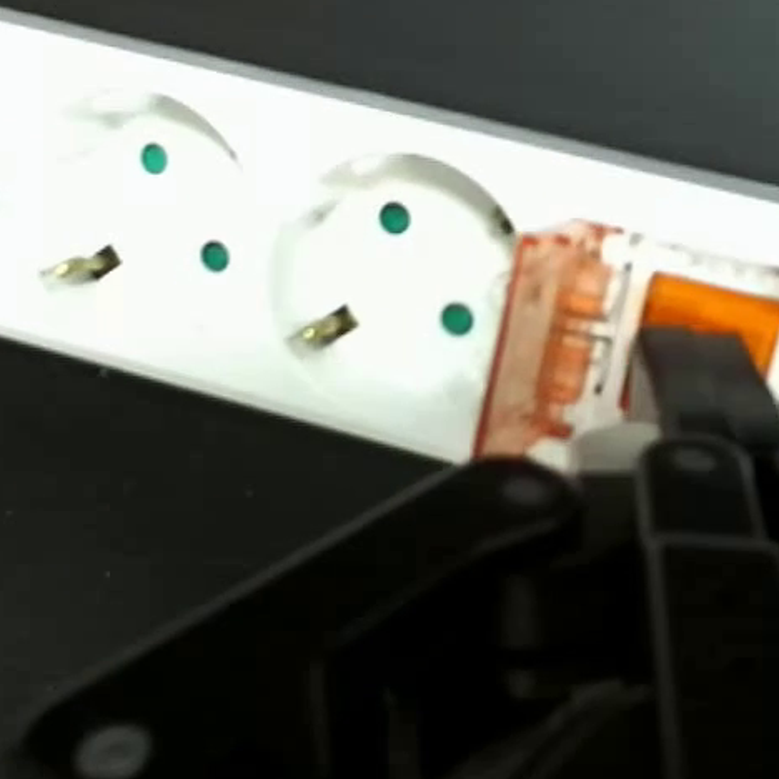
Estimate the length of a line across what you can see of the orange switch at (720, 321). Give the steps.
Actual span ~ 2.0 cm
Opposite edges: (644, 297), (777, 340)
Apparent span = sqrt((777 - 644)**2 + (340 - 297)**2) = 140 px
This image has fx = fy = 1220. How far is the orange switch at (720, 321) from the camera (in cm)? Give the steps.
Depth = focal length * actual span / apparent span = 1220 * 2.0 / 140 = 17.4 cm
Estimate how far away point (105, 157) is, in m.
0.196
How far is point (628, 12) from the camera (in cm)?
20.8
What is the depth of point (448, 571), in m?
0.107
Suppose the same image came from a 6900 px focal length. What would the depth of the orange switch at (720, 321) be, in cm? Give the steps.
Depth = focal length * actual span / apparent span = 6900 * 2.0 / 140 = 98.6 cm
